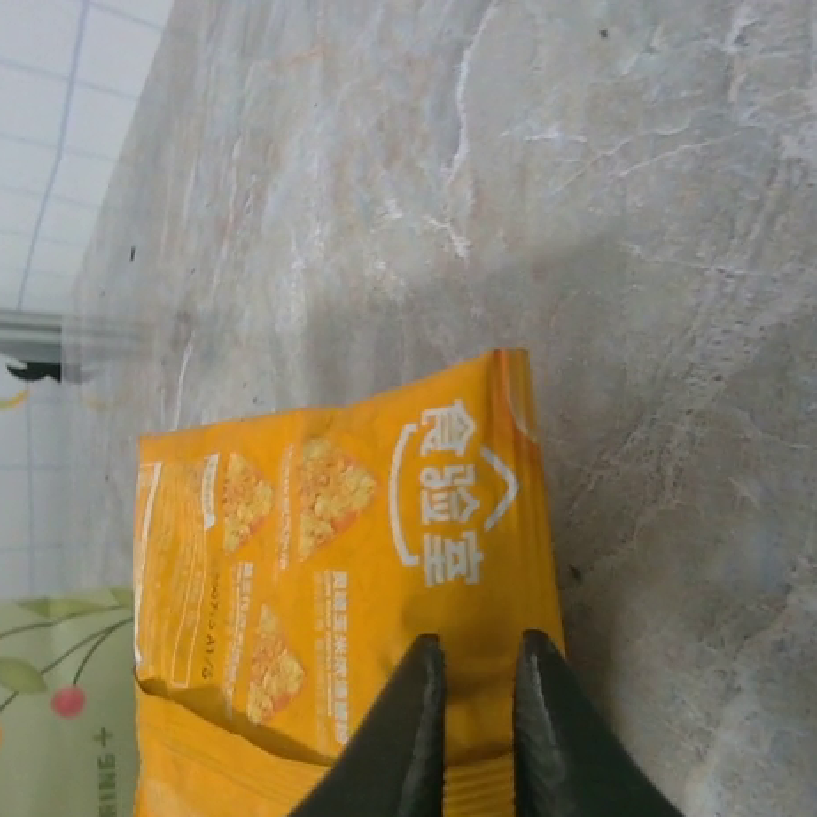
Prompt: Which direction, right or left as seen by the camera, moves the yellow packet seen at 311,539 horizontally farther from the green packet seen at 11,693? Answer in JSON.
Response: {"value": "right"}

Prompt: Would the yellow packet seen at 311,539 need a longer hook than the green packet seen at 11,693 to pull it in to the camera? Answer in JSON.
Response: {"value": "no"}

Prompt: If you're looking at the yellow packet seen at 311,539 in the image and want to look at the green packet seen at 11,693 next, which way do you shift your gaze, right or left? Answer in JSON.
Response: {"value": "left"}

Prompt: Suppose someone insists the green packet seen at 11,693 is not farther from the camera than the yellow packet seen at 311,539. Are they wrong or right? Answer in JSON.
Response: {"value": "wrong"}

